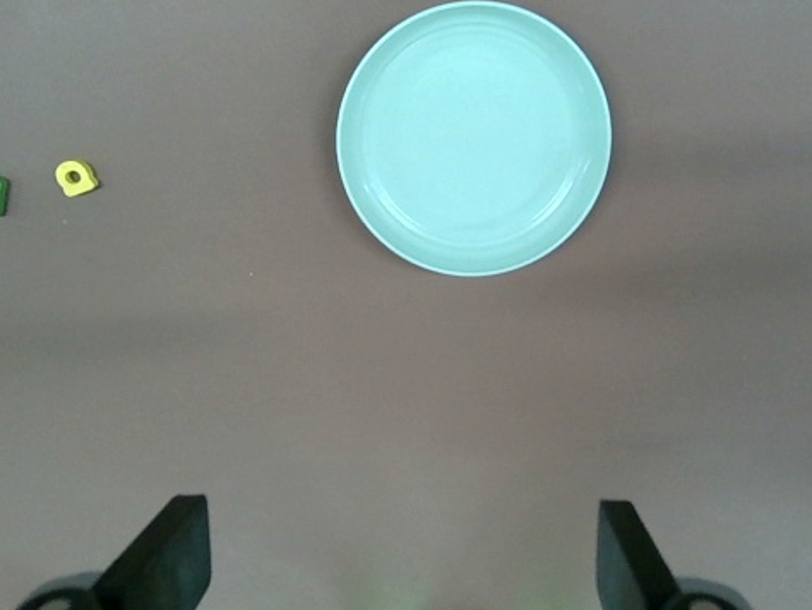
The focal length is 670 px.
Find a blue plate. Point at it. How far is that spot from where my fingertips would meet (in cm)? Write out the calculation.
Where the fingertips would meet: at (409, 514), depth ≈ 16.4 cm
Blue plate: at (477, 125), depth ≈ 49.3 cm
Forward = object depth - fingertip depth = 49.3 - 16.4 = 32.9 cm
Right of the fingertips ≈ 2.9 cm
Down from the fingertips ≈ -16.9 cm
Distance = √(forward² + right² + down²) = √(32.9² + 2.9² + (-16.9)²) = 37.1 cm
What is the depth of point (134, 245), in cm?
52.4
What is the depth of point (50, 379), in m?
0.563
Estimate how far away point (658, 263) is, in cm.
53.9
